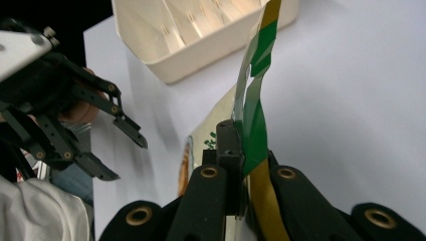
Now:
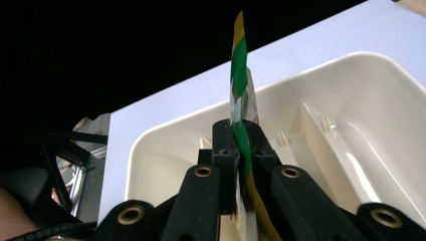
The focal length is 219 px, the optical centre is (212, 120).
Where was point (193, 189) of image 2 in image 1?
on the gripper
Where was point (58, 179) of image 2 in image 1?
[22, 161]
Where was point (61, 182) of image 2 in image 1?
[26, 162]
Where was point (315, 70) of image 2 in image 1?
out of view
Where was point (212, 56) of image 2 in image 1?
hidden
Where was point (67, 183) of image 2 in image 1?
[33, 166]
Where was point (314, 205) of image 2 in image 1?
on the gripper
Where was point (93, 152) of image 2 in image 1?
hidden
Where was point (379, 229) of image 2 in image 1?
on the gripper
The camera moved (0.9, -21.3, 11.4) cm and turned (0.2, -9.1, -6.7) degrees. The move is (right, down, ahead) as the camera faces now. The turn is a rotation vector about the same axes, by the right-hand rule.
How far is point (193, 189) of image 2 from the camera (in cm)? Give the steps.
In image 1: it moves with the camera, so can't triangulate
Depth by eye ≈ 6.3 cm
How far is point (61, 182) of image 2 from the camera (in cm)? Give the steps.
In image 1: (26, 162)
Lens distortion: small
With the camera's turn undone = (26, 162) rotated by (-0.2, 9.1, 6.7) degrees = (76, 140)
Shift in y = 140 − 182 = -42 px
Pixels from centre = 140 − 120 = 20 px
Depth = (focal length × move down − pixels from centre × move ahead) / shift = (219 × (-21.3) − 20 × 11.4) / (-42) = (-4664.7 − 228) / (-42) = -4892.7 / (-42) = 116.5 cm
